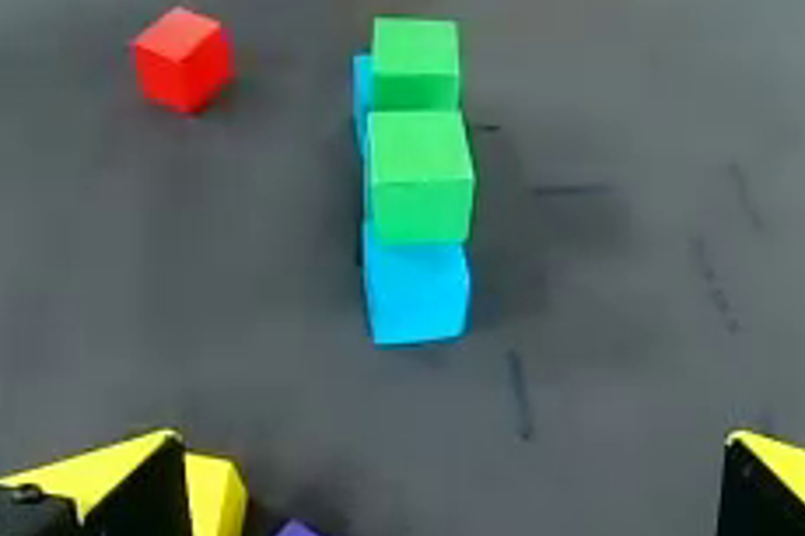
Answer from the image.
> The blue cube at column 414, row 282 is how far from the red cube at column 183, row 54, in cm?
Around 14.4 cm
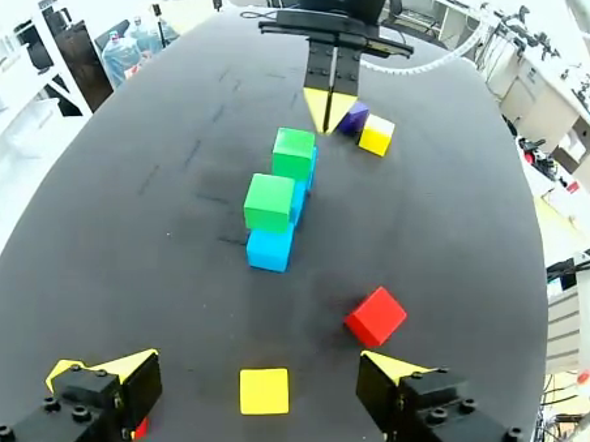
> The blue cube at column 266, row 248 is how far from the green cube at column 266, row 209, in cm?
Around 3.2 cm
